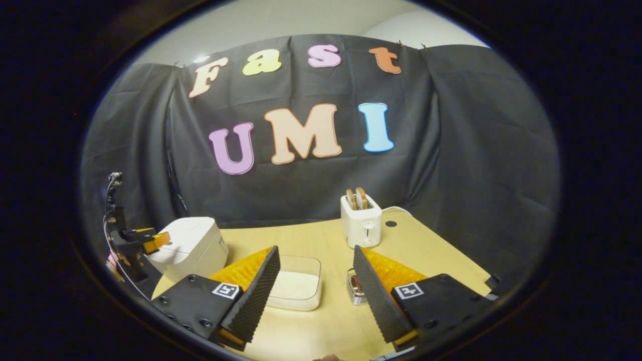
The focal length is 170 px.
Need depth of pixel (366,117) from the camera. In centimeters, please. 76.0 centimetres, roughly.
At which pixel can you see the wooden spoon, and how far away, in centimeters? This photo doesn't show any wooden spoon.
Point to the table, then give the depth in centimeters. (311,240), 62.2 centimetres
